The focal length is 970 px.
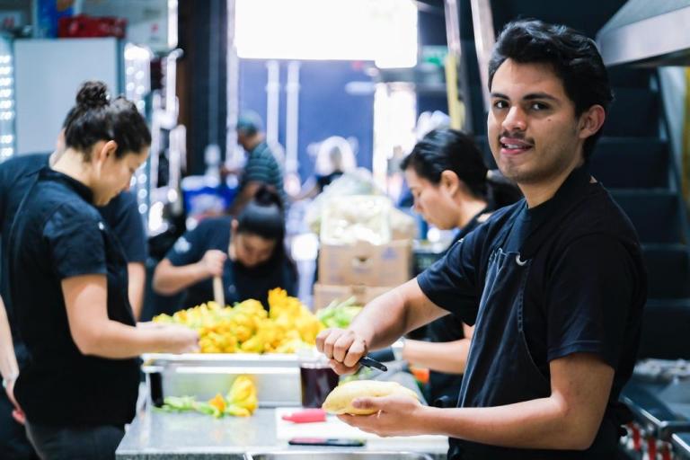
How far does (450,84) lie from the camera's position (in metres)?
6.86

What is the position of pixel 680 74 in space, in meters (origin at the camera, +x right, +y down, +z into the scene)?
(2.01, -0.94, 5.84)

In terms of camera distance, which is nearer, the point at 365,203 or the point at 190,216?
the point at 365,203

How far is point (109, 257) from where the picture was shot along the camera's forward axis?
303 cm

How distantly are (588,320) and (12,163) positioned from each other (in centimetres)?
281

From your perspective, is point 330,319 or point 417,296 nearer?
point 417,296

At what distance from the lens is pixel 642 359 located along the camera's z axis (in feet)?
15.5

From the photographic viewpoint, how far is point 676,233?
229 inches

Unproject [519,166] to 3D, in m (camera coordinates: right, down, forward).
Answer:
(0.34, -0.12, 1.89)

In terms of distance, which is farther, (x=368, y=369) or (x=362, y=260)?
(x=362, y=260)

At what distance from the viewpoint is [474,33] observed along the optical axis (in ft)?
22.9

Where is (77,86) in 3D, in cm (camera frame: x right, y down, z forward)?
(-145, -78, 528)

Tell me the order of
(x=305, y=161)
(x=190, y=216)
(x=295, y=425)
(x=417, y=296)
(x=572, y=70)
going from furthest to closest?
(x=305, y=161) → (x=190, y=216) → (x=295, y=425) → (x=417, y=296) → (x=572, y=70)

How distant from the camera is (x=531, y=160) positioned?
1.88m

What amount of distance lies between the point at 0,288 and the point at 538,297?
2229 mm

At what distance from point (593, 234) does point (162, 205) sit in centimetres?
673

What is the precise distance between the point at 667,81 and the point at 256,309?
3.62 m

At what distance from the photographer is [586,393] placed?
1757mm

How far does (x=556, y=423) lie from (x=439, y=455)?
1060 millimetres

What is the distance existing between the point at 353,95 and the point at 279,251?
1060cm

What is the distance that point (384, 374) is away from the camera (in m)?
3.68

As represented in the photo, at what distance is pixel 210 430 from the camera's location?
3.01 metres

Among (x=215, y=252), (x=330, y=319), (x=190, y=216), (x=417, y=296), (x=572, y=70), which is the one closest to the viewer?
(x=572, y=70)
